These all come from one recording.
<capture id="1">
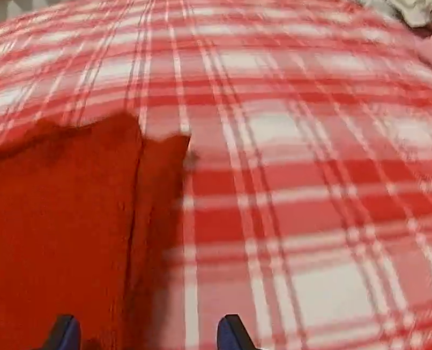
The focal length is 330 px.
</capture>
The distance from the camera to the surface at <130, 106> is 321 millimeters.
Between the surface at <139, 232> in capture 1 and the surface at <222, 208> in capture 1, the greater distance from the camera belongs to the surface at <222, 208> in capture 1.
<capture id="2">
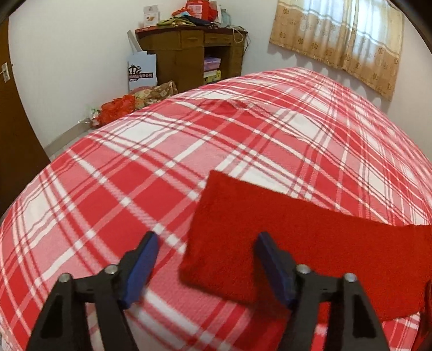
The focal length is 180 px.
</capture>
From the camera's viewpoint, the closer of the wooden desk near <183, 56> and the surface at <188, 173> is the surface at <188, 173>.
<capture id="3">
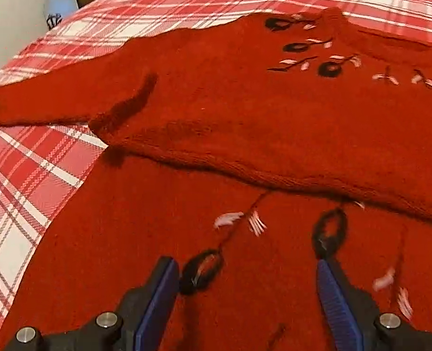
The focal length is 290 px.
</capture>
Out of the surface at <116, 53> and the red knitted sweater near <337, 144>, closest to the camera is the red knitted sweater near <337, 144>.
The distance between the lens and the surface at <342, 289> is 85 millimeters.
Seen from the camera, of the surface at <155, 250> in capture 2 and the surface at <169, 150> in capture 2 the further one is the surface at <169, 150> in capture 2.
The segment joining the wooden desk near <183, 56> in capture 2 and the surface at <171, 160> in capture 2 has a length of 1392 millimeters.
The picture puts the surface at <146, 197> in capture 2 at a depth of 139 millimeters.
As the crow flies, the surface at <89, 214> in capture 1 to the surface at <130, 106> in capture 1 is 155 millimeters.
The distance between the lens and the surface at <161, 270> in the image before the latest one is 100 millimeters.
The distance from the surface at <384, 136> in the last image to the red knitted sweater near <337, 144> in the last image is 33 millimeters.
